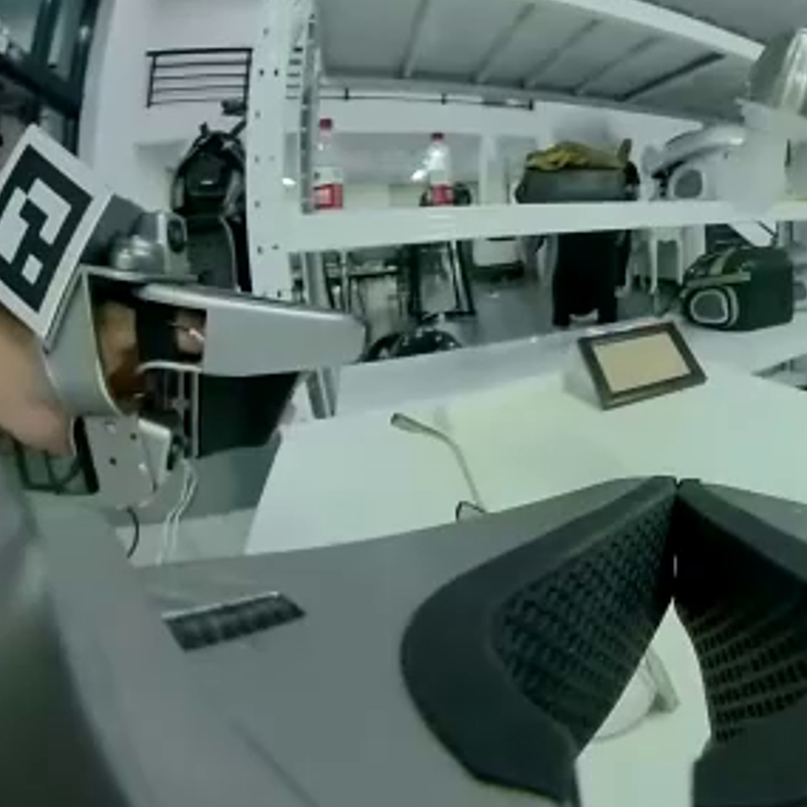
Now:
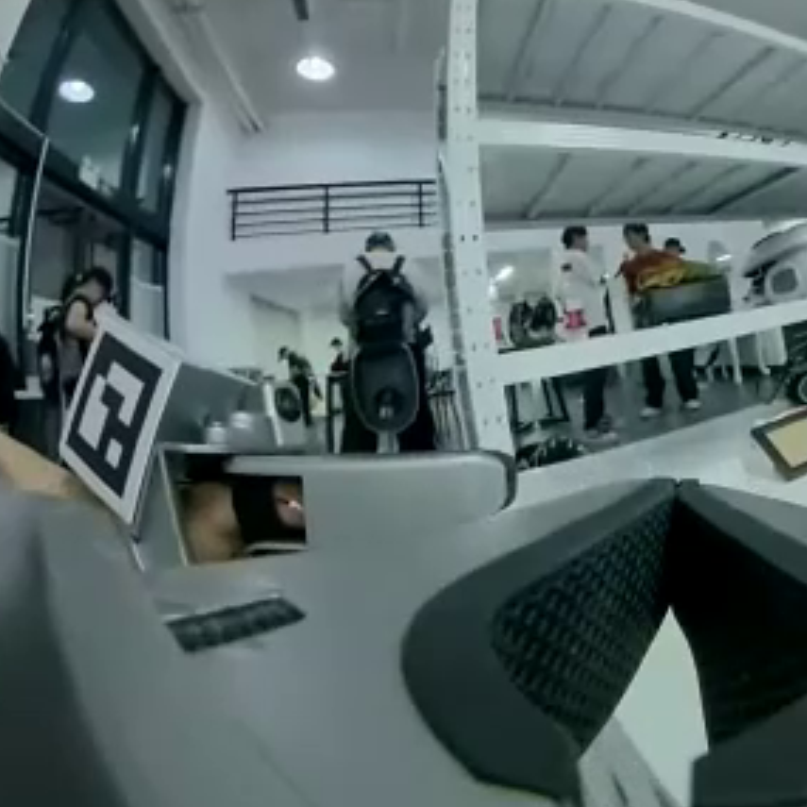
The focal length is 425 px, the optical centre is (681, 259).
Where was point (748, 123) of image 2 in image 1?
[685, 9]
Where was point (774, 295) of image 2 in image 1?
[674, 197]
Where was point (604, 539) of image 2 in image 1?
on the gripper
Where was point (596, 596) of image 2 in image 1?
on the gripper
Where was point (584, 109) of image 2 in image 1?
out of view
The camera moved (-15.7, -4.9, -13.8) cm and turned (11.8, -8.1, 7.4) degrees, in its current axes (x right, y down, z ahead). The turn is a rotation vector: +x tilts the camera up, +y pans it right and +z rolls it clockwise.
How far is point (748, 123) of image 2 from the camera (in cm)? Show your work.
In image 1: (685, 9)
Lens distortion: too large to triangulate
Estimated depth ≈ 190.3 cm
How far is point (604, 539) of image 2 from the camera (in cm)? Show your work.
In image 1: it moves with the camera, so can't triangulate
Estimated depth ≈ 7.9 cm
